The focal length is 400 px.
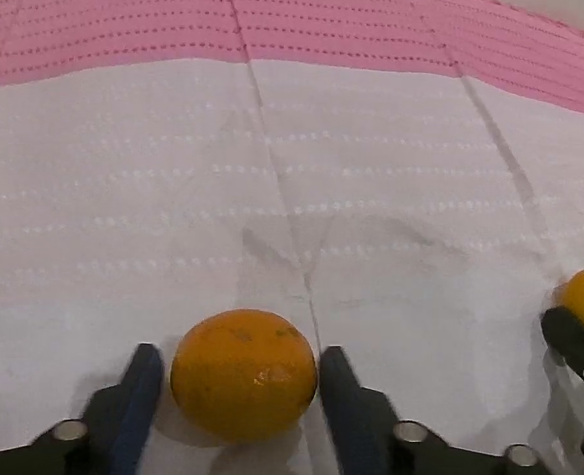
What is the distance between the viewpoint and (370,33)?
0.790 ft

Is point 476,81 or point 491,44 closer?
point 476,81

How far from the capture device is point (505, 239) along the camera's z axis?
0.178 m

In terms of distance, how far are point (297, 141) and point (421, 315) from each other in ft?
0.309

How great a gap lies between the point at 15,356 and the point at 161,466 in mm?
66

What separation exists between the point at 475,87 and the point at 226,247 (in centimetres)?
20.0

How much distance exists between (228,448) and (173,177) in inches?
4.26

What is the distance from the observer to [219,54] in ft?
0.664

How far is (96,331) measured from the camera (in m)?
0.124

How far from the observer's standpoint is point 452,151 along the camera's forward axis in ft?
0.653

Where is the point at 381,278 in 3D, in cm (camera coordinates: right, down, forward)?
(3.6, 1.6, 15.6)

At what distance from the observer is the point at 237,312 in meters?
0.112

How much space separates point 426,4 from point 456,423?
1.003 feet

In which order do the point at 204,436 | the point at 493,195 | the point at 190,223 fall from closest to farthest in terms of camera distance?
the point at 204,436 < the point at 190,223 < the point at 493,195

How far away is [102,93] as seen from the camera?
0.176m

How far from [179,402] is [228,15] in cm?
22.7

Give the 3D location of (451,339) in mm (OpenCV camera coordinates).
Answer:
(66, 40, 149)

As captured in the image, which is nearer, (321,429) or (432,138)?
(321,429)

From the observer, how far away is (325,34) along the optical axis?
0.231 metres

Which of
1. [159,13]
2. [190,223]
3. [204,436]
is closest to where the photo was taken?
[204,436]

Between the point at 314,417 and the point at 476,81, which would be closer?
the point at 314,417

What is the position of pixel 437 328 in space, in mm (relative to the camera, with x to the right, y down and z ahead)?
(59, 36, 150)

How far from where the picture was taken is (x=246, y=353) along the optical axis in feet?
0.327
